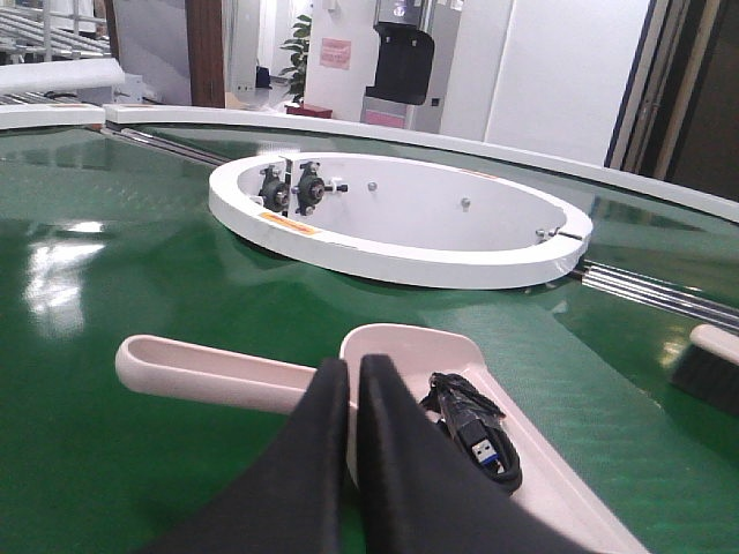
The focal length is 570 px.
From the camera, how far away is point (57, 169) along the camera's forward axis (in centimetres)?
89.8

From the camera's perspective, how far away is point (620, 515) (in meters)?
0.349

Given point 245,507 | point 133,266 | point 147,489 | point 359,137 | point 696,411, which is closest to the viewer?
point 245,507

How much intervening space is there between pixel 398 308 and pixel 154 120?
1.039 metres

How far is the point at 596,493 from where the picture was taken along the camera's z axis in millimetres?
364

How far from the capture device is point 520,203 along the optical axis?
3.484 ft

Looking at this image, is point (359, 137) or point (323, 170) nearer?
point (323, 170)

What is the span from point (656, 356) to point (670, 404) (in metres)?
0.092

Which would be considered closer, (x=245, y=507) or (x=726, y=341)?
(x=245, y=507)

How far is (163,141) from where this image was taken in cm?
121.4

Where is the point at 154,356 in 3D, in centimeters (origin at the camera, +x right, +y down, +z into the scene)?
(-9.9, 5.2, 28.6)

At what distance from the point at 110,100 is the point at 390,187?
1.046 m

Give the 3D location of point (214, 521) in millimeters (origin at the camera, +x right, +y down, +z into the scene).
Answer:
(-16, 32, 67)

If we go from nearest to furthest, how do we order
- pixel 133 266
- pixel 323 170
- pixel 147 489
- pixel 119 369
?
pixel 119 369 → pixel 147 489 → pixel 133 266 → pixel 323 170

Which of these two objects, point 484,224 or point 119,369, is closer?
point 119,369

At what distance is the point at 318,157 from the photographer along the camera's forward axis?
1.111 meters

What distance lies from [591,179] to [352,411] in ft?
4.989

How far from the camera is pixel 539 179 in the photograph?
1.437 meters

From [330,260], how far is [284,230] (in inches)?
2.58

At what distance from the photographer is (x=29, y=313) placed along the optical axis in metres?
0.470

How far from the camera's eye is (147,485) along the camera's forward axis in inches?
12.45

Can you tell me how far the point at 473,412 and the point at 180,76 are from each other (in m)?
1.840

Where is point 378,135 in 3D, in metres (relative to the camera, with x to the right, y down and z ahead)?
(0.075, -0.347, 1.703)
